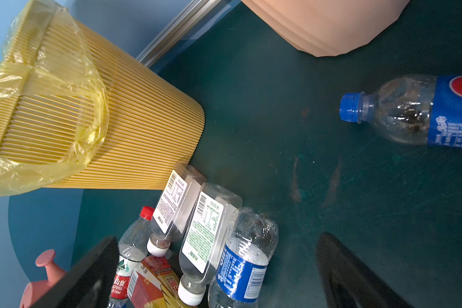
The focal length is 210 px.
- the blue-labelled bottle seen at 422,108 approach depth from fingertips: 96 millimetres
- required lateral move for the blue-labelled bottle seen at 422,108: Right
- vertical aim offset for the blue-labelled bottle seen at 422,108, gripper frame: Up: 22 millimetres
